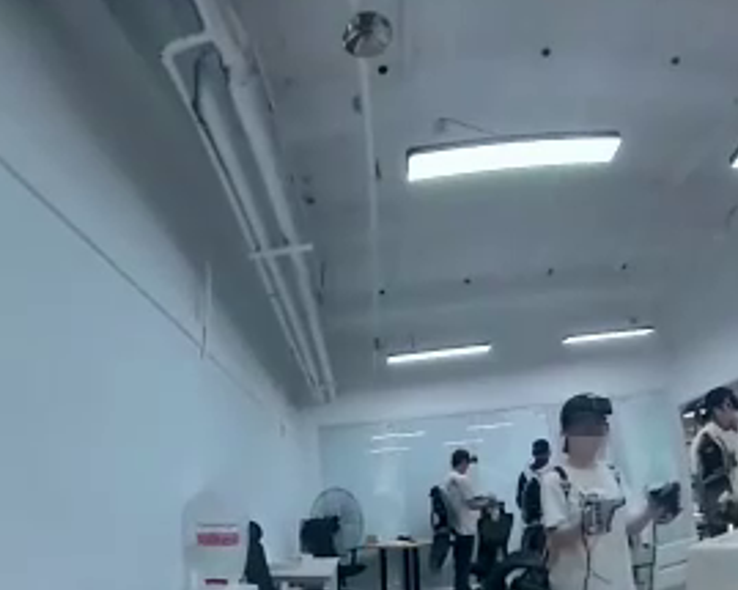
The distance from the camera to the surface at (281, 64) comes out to 259 centimeters.
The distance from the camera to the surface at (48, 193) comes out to 109 centimeters.
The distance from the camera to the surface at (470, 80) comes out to 298 centimeters.
